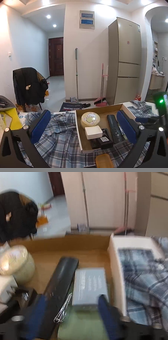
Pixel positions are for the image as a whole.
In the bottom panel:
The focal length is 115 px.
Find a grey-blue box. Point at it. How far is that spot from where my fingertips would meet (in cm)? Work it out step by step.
Where the fingertips would meet: at (71, 298), depth ≈ 12.9 cm
Grey-blue box: at (89, 286), depth ≈ 15.9 cm
Ahead = object depth - fingertip depth = 15.9 - 12.9 = 3.0 cm
Right of the fingertips ≈ 2.6 cm
Down from the fingertips ≈ -1.0 cm
Distance = √(ahead² + right² + down²) = √(3.0² + 2.6² + (-1.0)²) = 4.1 cm
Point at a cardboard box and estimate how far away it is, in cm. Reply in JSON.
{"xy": [63, 243], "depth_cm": 22.9}
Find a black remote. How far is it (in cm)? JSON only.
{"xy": [60, 280], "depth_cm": 18.7}
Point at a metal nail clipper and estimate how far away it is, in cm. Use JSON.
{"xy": [64, 310], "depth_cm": 15.6}
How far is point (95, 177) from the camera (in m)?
1.054
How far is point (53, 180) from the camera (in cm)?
322.6
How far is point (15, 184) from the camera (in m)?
1.827
